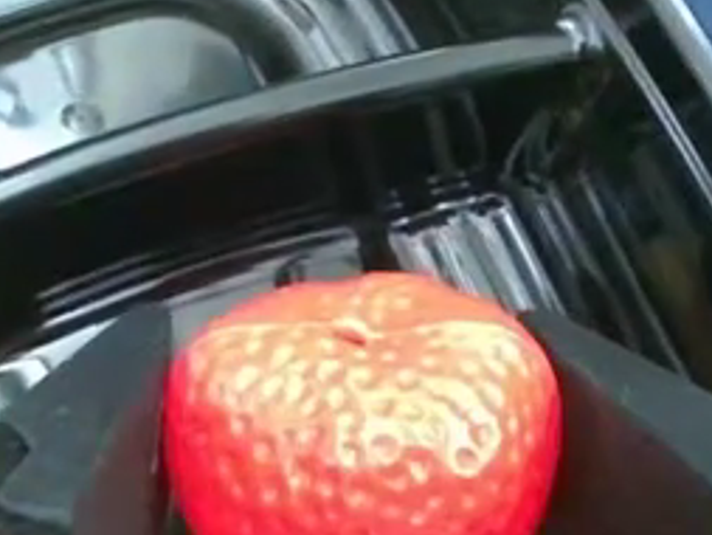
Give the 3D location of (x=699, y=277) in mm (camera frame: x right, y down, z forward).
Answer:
(44, 1, 121)

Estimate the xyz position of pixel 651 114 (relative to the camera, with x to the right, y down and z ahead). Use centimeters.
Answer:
(3.8, -2.0, 12.1)

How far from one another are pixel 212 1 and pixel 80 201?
0.061 m

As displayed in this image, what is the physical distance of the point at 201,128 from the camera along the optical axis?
117 millimetres

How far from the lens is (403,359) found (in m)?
0.083

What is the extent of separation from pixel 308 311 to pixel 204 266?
0.054m

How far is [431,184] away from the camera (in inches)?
5.62

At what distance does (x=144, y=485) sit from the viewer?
77mm

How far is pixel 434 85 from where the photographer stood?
0.122 meters

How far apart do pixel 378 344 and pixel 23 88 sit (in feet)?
0.328

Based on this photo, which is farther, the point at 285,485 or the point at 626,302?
the point at 626,302

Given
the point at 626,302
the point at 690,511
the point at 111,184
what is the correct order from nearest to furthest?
the point at 690,511, the point at 111,184, the point at 626,302

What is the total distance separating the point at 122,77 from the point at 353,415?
0.099 meters

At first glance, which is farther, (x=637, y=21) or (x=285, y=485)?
(x=637, y=21)

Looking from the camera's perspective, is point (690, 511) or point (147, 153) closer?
point (690, 511)

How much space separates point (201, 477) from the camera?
0.082 metres

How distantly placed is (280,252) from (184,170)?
0.028 meters

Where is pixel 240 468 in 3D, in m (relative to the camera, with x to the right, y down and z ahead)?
(-0.010, 0.017, 0.080)

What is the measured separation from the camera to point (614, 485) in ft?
0.277

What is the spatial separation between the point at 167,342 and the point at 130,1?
0.087 meters

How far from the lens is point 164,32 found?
6.25 inches

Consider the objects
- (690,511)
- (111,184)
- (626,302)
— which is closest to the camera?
(690,511)

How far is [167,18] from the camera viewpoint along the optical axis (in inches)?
6.27
